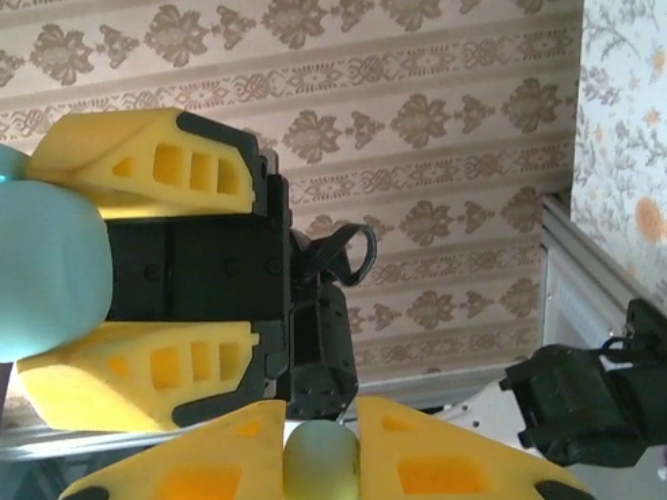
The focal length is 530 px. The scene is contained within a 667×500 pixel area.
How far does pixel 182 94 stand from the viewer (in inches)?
24.17

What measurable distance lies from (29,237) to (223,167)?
6.6 cm

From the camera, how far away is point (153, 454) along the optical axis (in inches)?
2.82

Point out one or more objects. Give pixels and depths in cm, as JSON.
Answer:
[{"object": "pale mint earbud", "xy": [321, 476], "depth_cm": 8.5}, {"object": "case", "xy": [31, 270], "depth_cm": 10.1}]

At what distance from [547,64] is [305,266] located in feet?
1.604

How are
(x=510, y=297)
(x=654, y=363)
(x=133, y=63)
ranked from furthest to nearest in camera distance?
(x=510, y=297) > (x=133, y=63) > (x=654, y=363)

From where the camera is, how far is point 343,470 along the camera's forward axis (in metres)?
0.085

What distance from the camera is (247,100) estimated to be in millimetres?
623

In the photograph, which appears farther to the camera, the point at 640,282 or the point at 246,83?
the point at 246,83

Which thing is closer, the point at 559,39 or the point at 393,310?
the point at 559,39

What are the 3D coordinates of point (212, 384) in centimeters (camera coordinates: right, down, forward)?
(-3.3, 3.7, 14.7)

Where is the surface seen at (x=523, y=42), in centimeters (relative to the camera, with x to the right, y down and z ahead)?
(22.2, -24.2, 61.0)

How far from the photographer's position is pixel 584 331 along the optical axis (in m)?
0.648

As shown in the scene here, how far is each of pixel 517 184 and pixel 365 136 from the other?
0.697 ft

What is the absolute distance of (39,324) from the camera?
104 millimetres

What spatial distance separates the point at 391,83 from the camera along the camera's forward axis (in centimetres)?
62.4

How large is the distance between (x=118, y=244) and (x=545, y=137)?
1.982 feet

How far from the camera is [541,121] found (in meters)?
0.657
